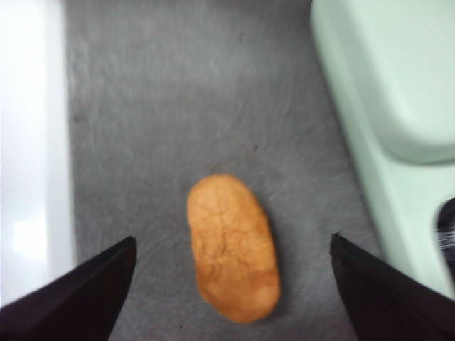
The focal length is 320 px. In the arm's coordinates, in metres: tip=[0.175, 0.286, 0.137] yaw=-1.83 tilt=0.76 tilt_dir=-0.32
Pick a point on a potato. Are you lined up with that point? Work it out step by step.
Potato: pixel (232, 263)
Where the gripper would land if lowered straight down: (225, 264)
Error right in the image ≈ 0.004 m
Error up in the image ≈ 0.001 m
Image right, in the arm's axes = (cos(yaw), sin(yaw)) = (cos(-1.83), sin(-1.83)) = (-0.256, -0.967)
Image up, in the arm's axes = (-sin(yaw), cos(yaw)) = (0.967, -0.256)
Move = error right × image right + error up × image up = 0.004 × (-0.256, -0.967) + 0.001 × (0.967, -0.256) = (0.000, -0.004) m
Target = tip + move = (0.175, 0.286) + (0.000, -0.004) = (0.175, 0.282) m
Distance to move = √(0.000² + (-0.004)²) = 0.004 m
Lined up (within 0.02 m)? 0.004 < 0.02, so yes
